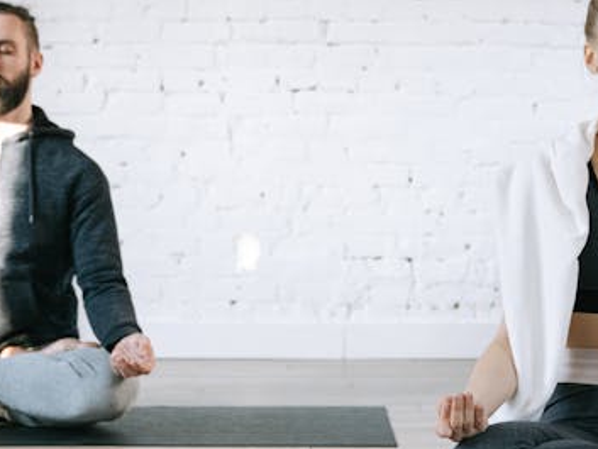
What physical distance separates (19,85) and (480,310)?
2.35m

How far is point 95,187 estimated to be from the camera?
3.10 metres

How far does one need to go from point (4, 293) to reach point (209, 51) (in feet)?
6.44

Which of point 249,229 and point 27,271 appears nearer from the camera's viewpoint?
point 27,271

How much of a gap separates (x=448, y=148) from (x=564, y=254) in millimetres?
2896

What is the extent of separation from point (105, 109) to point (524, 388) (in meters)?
3.15

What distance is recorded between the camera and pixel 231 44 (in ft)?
15.8

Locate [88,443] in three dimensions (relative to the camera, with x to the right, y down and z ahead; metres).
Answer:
(-0.48, 0.50, 2.78)

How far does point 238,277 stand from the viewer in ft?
15.9

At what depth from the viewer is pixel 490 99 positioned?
483 cm

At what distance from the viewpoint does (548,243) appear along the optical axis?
6.50 ft

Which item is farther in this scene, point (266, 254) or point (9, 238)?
point (266, 254)

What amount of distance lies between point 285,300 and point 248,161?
572 millimetres

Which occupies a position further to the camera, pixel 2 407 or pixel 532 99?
pixel 532 99

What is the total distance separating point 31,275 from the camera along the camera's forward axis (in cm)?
310

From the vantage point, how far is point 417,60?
15.8 feet

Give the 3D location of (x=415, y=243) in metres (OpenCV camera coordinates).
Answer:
(0.47, 0.07, 4.83)

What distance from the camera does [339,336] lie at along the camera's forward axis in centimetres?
482

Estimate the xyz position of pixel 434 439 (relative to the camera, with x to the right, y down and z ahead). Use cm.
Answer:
(32, 51, 287)

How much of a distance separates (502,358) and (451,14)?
3027 millimetres

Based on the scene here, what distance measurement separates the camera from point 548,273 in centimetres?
197
